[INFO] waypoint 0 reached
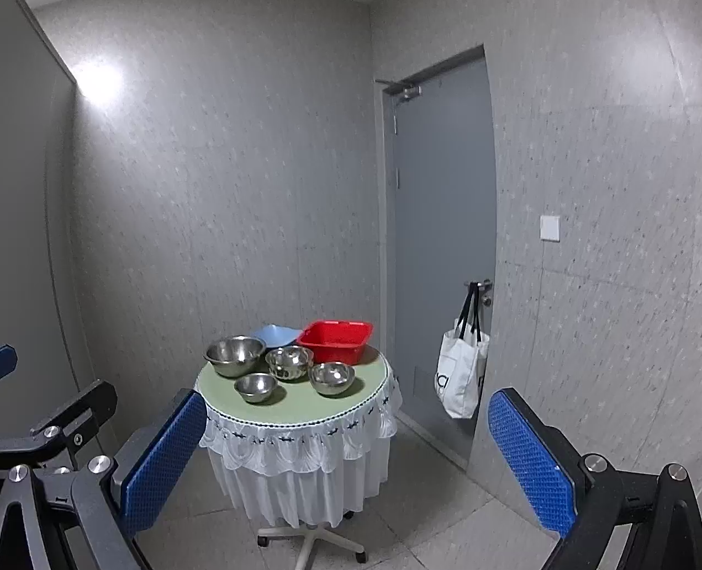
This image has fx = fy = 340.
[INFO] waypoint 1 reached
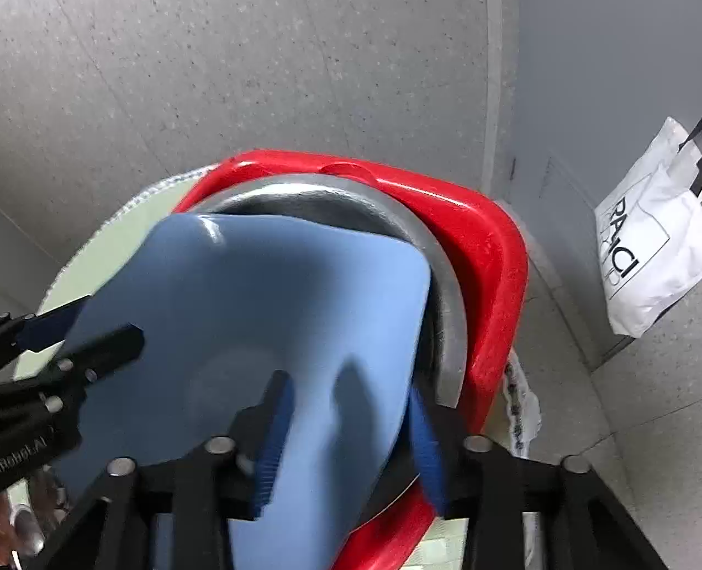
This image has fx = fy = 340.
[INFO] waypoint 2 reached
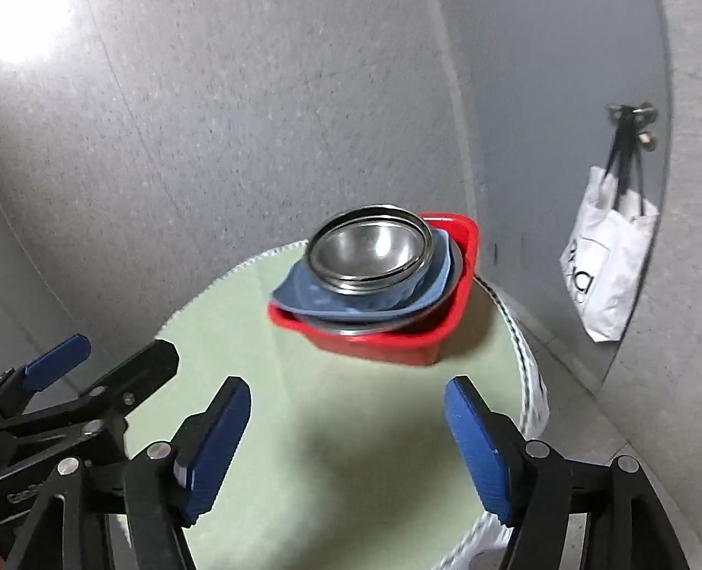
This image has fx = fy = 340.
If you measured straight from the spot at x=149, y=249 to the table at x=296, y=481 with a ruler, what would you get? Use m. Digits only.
1.16
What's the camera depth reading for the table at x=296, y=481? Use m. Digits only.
0.30
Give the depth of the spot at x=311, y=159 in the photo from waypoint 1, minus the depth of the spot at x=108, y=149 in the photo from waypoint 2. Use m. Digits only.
-0.69
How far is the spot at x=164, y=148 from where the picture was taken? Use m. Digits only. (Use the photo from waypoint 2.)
0.98
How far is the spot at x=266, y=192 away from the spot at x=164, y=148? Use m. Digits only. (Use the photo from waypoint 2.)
0.41
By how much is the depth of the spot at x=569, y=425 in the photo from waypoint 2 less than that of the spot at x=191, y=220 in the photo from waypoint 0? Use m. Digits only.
0.58
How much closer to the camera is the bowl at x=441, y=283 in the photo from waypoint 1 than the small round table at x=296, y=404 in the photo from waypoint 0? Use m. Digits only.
0.67
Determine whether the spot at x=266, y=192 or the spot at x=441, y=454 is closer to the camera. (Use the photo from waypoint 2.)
spot at x=441, y=454
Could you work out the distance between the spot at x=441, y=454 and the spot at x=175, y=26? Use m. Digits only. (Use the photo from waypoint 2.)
1.28
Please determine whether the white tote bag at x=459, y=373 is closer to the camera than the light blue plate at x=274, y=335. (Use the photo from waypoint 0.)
no
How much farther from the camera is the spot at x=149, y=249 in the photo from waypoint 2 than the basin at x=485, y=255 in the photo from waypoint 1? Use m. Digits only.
0.99
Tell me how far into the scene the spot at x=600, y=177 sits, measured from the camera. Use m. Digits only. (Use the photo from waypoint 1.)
0.74
